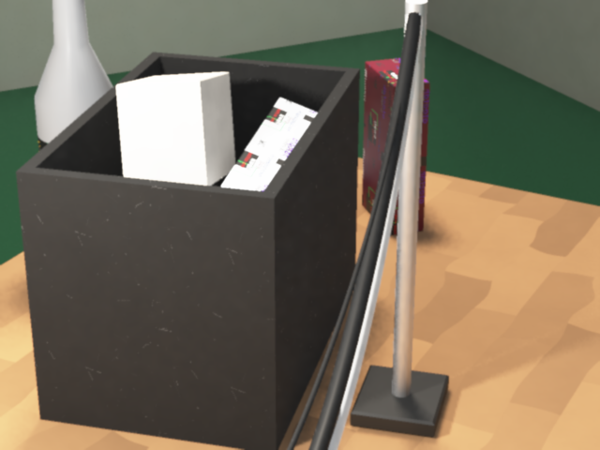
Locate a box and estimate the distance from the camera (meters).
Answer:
(177,127), 1.052 meters

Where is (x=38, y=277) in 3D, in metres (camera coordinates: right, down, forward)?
(-0.202, 0.041, 1.030)

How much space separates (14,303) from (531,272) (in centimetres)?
50.7

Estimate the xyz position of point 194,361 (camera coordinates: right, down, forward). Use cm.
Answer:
(-8.1, 10.5, 102.7)

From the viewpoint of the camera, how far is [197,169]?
3.461ft

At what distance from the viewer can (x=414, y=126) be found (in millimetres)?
991

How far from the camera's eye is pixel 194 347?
102.1 centimetres

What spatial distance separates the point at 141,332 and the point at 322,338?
8.23 inches

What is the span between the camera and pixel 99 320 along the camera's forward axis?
1.03 metres

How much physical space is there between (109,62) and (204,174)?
3.70 meters

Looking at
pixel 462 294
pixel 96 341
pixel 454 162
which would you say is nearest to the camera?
pixel 96 341

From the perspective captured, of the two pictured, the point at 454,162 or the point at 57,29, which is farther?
the point at 454,162

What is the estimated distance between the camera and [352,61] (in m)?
4.82

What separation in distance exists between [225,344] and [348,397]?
196mm

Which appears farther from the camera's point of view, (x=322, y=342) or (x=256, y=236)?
(x=322, y=342)

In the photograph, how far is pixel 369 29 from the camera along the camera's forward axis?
5129 mm

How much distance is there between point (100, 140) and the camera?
1124 millimetres

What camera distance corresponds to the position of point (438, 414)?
1076mm
